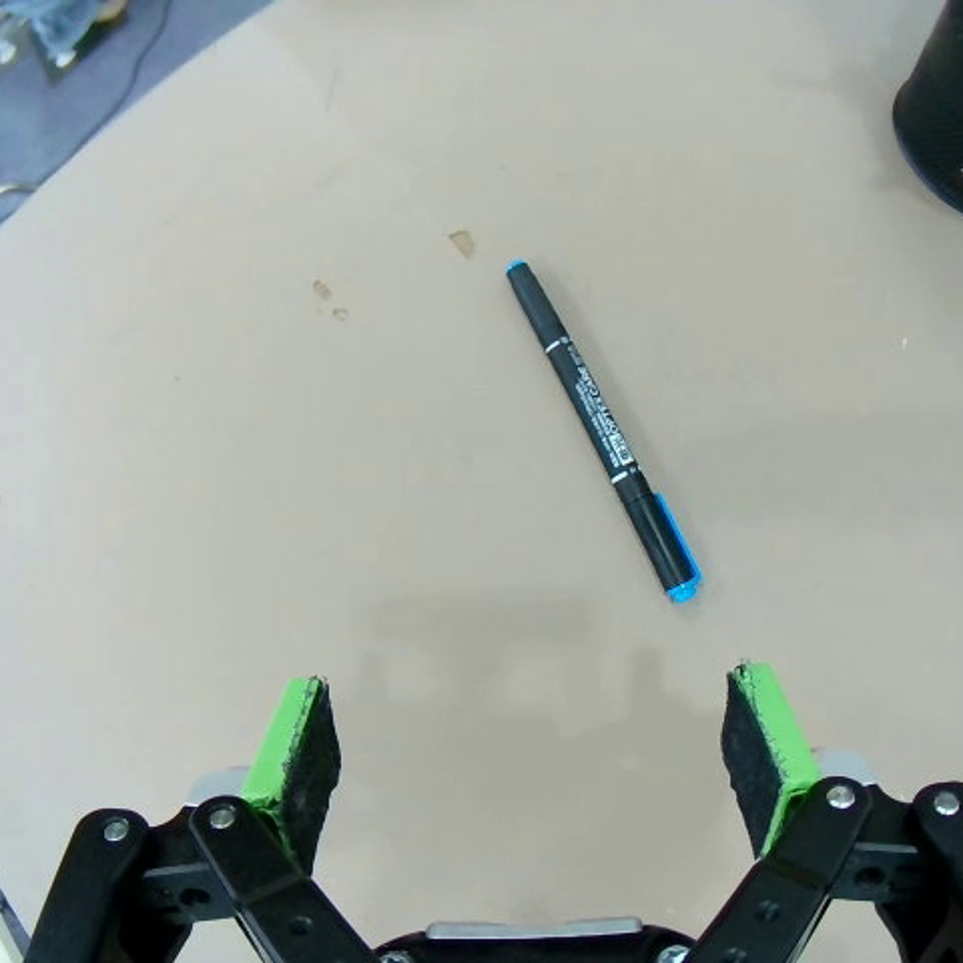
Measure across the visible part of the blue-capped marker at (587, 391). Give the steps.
True span ≈ 13.2 cm
Opposite edges: (521, 260), (690, 597)
Span in pixels = sqrt((690 - 521)^2 + (597 - 260)^2) = 377 px
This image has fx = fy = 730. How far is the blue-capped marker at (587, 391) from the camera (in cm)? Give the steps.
Distance from the camera = focal length * true span / span in pixels = 730 * 13.2 / 377 = 25.6 cm
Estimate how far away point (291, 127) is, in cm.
28.3
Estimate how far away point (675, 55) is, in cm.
26.1
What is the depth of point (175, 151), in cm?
29.2
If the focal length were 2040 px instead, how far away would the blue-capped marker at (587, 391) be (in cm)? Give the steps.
Distance from the camera = focal length * true span / span in pixels = 2040 * 13.2 / 377 = 71.4 cm
